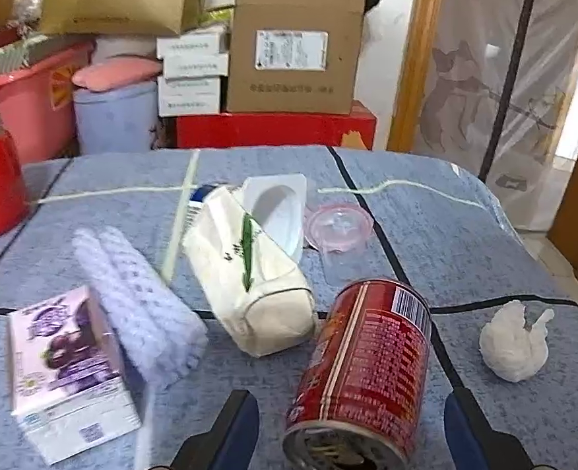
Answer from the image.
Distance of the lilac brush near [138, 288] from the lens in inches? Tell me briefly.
I'd estimate 7.7 inches.

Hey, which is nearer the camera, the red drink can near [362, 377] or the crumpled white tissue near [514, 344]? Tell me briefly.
Looks like the red drink can.

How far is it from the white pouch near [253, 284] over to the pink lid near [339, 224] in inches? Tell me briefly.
Close to 3.9 inches.

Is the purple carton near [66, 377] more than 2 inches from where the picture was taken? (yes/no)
Yes.

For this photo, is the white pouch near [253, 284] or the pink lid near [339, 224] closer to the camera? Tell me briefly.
The white pouch sits closer.

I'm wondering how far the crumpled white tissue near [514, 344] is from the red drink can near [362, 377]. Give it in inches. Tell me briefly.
Roughly 3.9 inches.

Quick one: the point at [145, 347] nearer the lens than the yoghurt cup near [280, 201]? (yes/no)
Yes.

